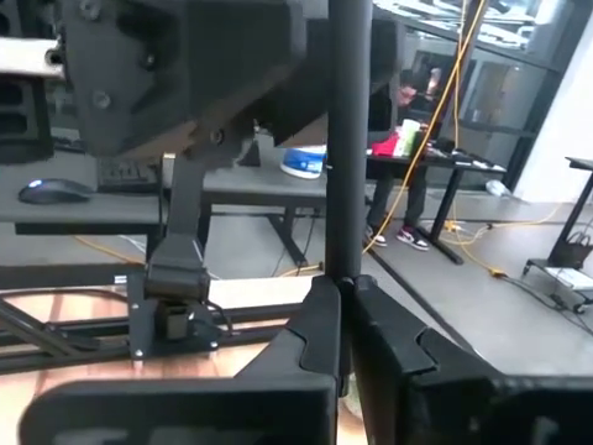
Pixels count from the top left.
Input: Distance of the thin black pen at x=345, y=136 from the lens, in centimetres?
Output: 9.9 centimetres
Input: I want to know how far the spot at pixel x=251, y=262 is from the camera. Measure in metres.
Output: 2.481 metres
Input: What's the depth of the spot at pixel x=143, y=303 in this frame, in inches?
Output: 25.6 inches
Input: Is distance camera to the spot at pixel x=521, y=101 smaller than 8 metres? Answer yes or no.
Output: yes
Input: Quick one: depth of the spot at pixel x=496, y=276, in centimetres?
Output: 300.6 centimetres
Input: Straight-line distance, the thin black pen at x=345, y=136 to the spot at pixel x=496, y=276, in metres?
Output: 3.308 metres
